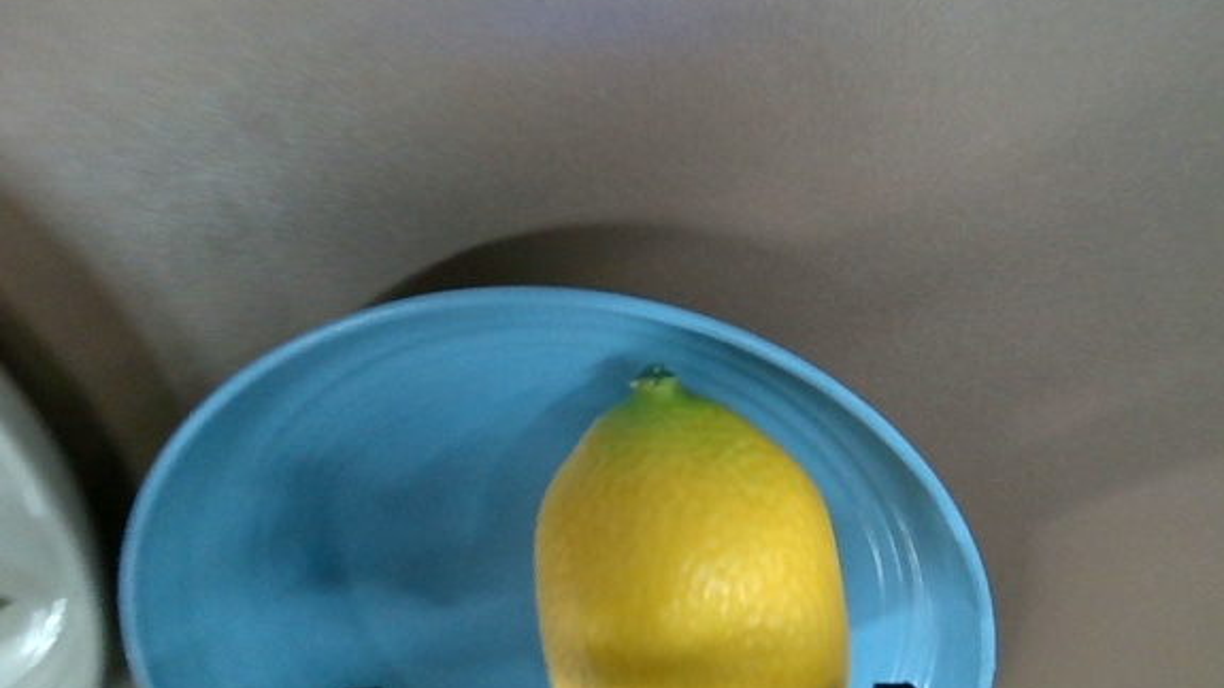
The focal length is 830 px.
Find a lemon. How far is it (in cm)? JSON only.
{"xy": [690, 595], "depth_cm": 14.2}
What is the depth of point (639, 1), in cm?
15.3
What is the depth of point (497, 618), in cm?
21.0
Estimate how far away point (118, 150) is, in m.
0.168
